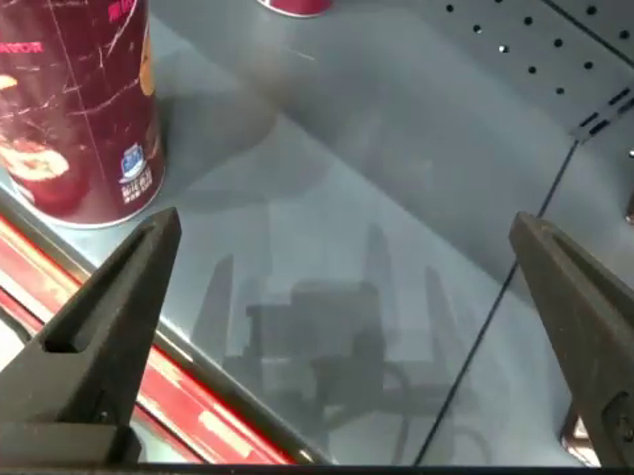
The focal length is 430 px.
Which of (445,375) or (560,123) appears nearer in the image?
(445,375)

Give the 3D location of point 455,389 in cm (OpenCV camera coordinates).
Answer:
(7.4, 8.2, 23.0)

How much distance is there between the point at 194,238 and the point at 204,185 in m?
0.033

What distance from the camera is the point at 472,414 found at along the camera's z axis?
0.742ft

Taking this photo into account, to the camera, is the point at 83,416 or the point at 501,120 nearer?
the point at 83,416

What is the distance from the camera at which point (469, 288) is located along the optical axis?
0.867 ft

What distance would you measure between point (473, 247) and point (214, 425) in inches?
7.41

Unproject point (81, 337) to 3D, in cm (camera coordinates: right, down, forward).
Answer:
(-4.4, 1.9, 8.1)

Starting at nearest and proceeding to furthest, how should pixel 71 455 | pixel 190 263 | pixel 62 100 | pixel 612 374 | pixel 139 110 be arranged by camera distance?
pixel 71 455 < pixel 612 374 < pixel 62 100 < pixel 139 110 < pixel 190 263

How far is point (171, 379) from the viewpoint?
19.9 centimetres

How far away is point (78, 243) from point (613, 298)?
211mm

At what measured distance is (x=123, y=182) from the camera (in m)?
0.192

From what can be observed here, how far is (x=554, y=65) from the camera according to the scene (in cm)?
30.1

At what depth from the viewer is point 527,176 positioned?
0.328 meters

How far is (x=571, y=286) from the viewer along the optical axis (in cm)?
9.3

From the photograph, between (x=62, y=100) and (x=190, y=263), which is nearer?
(x=62, y=100)

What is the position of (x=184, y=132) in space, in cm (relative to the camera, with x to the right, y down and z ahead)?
(-7.6, -6.1, 24.8)

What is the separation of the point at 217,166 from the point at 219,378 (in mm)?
115

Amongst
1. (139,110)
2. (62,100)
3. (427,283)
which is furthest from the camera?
(427,283)

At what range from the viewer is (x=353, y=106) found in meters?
0.302

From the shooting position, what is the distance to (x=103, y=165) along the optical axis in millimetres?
175

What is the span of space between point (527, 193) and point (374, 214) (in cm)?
13.5
